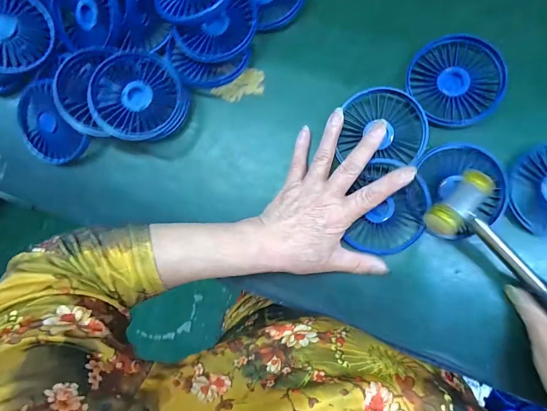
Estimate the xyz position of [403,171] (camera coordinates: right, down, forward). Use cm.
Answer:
(11.4, -3.0, 26.9)

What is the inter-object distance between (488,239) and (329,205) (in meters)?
0.135

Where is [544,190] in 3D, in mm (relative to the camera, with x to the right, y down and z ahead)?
(250, -14, 282)

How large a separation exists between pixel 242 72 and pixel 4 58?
25.2 cm

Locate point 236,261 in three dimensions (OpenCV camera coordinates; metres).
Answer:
(-0.033, 0.049, 0.269)

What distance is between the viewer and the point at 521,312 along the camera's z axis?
0.274 m

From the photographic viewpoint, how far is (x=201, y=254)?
0.272 metres

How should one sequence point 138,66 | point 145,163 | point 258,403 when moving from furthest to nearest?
point 145,163 > point 138,66 > point 258,403

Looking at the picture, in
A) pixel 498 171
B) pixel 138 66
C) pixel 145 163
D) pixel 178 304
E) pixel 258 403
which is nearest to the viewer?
pixel 258 403

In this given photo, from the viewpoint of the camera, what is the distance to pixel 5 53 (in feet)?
1.069

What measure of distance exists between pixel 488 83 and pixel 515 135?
5.6 centimetres

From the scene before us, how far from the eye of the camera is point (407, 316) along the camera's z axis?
309 mm

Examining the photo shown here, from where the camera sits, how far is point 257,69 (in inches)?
13.31

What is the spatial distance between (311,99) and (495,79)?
17.4 centimetres

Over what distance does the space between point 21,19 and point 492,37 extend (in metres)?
0.492

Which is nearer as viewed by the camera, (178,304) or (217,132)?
(217,132)

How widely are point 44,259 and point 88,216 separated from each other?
102 mm

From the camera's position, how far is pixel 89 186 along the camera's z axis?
0.339 meters

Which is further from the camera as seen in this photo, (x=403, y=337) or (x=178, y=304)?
(x=178, y=304)

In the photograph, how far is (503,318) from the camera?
0.929 feet

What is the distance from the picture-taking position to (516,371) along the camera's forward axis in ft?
0.916

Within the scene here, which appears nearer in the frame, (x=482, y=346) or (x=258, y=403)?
(x=258, y=403)

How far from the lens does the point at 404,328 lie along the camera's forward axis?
1.011 feet
